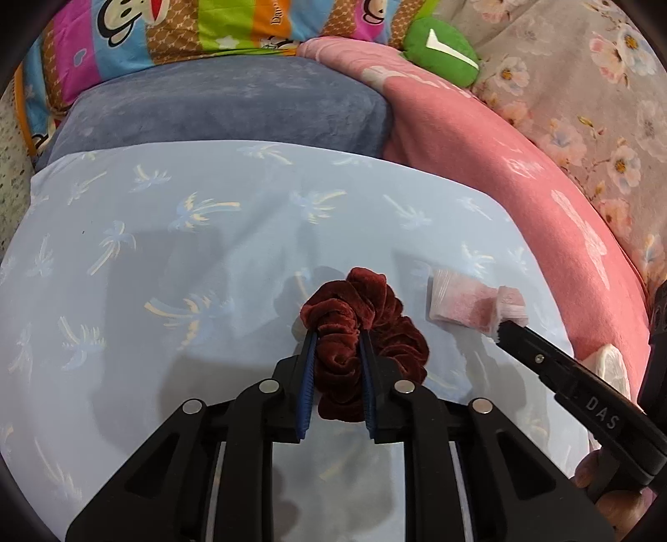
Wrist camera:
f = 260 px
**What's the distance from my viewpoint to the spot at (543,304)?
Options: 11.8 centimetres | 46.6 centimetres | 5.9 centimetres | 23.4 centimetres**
23.4 centimetres

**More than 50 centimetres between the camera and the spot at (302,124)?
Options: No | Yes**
No

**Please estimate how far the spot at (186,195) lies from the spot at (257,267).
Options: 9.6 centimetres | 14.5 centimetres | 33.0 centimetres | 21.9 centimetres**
9.6 centimetres

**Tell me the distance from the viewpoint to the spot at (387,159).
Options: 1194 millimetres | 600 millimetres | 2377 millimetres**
600 millimetres

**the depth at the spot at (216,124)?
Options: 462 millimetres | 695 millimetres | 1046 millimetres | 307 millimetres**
307 millimetres

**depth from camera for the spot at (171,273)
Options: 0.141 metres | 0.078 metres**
0.141 metres

